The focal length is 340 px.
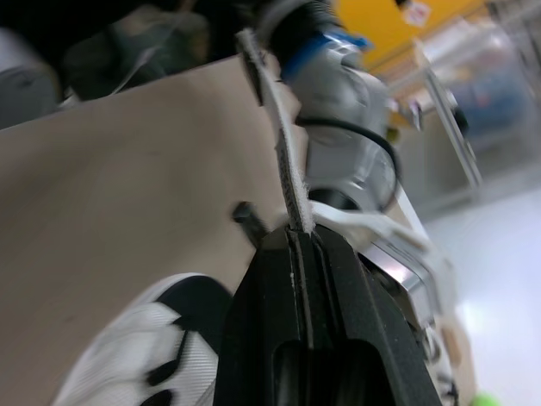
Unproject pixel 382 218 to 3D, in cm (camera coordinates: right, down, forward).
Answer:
(6.2, 0.9, 18.5)

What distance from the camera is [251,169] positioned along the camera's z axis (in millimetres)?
294

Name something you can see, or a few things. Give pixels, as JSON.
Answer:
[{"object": "strap", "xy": [286, 160]}]

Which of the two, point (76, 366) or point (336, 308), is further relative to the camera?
point (76, 366)

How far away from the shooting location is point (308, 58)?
235mm

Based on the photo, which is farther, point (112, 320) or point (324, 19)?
point (324, 19)

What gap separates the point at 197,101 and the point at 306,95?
0.087 metres

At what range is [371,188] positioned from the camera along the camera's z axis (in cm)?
22.2

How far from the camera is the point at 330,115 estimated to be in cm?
23.0

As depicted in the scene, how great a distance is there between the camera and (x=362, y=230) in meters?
0.182

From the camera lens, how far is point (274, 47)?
0.255 meters

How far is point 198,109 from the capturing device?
26.3 centimetres

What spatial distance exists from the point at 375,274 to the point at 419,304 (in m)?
0.023

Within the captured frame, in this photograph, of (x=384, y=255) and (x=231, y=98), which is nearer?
(x=384, y=255)

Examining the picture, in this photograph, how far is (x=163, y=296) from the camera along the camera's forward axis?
0.167m

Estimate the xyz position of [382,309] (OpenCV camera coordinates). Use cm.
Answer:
(2.1, 2.0, 6.3)

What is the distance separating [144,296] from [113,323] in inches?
0.75
